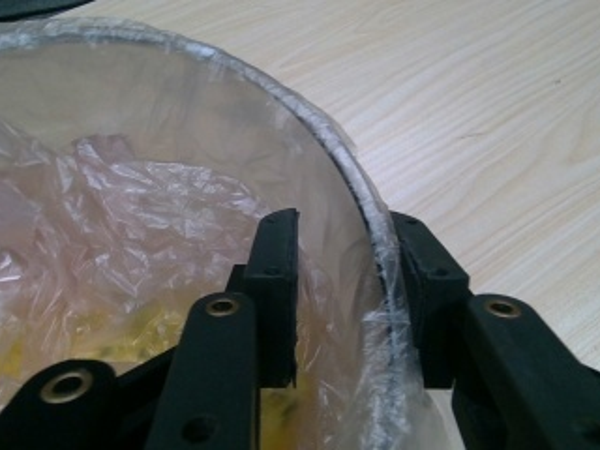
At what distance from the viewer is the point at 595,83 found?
12.03 inches

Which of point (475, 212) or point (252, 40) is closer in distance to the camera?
point (475, 212)

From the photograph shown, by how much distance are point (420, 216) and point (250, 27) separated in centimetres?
22.1

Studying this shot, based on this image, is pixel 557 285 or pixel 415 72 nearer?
pixel 557 285

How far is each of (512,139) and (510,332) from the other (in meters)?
0.260

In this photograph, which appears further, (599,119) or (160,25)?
(160,25)

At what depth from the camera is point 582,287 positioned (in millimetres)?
233

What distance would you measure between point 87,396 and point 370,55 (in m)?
0.325

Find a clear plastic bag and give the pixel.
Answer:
(92, 216)

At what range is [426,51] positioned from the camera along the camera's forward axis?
0.325 meters

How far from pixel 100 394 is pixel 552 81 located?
1.181 ft

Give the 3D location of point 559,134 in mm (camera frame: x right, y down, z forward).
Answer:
(184, -64, 284)

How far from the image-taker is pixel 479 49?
0.324m

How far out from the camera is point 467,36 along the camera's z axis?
33.1cm

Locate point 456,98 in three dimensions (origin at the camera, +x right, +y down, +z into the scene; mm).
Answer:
(117, -95, 302)

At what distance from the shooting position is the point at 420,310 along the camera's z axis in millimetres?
76

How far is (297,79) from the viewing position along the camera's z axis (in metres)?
0.315

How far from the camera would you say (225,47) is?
336 mm
